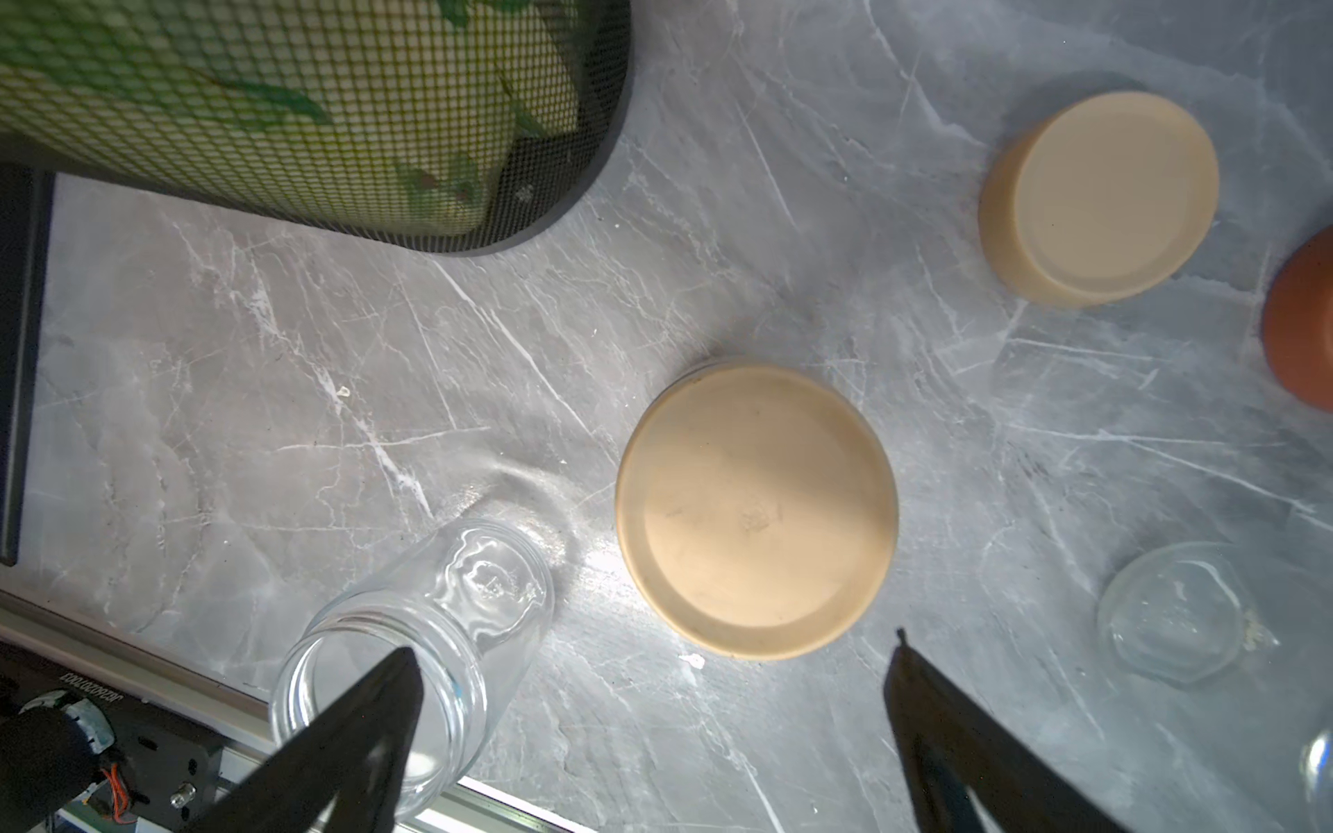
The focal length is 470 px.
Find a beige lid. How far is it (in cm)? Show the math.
Position in the image: (757, 509)
Endpoints: (626, 447), (885, 577)
Apparent size = √((885 − 626)² + (577 − 447)²) = 290 px
Actual size ≈ 8.3 cm
Distance = focal length × actual size ÷ apparent size = 470 × 8.3 ÷ 290 = 13.5 cm
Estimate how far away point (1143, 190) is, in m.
0.199
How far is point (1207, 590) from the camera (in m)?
0.219
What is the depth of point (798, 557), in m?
0.137
